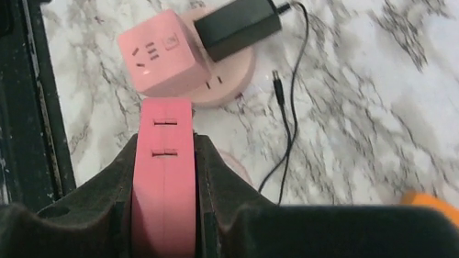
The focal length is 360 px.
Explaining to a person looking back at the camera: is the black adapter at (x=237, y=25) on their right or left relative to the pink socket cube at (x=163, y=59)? left
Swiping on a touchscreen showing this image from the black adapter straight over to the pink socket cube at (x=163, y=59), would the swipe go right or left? left
